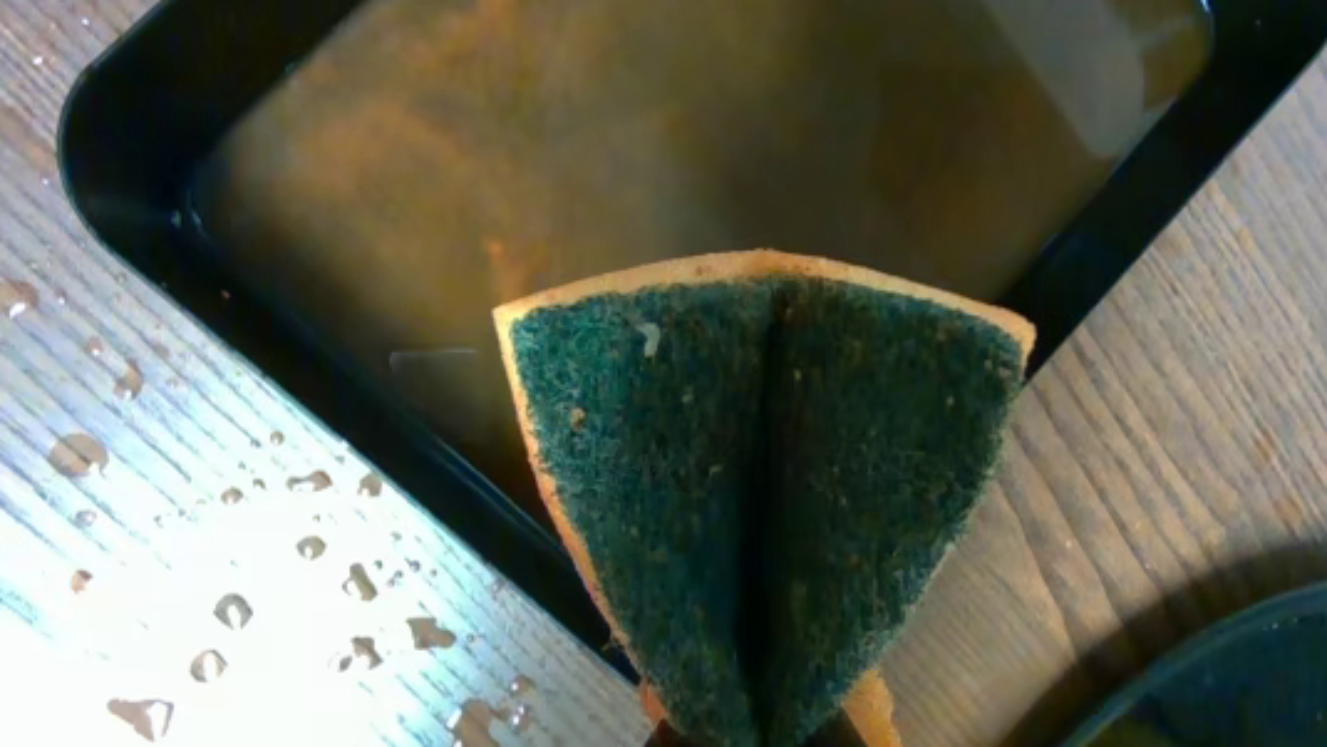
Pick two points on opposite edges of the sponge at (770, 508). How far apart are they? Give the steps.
Real span ≈ 4.1 cm
Edges: (576, 561), (998, 447)
Span in the image = √((998 − 576)² + (561 − 447)²) = 437 px
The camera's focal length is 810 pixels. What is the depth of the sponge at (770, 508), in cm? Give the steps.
Depth = focal length × real span / span in the image = 810 × 4.1 / 437 = 7.6 cm
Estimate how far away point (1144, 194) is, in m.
0.230
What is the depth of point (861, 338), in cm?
7.9
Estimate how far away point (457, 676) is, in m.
0.220
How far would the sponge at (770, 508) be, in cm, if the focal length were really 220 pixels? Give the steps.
Depth = focal length × real span / span in the image = 220 × 4.1 / 437 = 2.1 cm
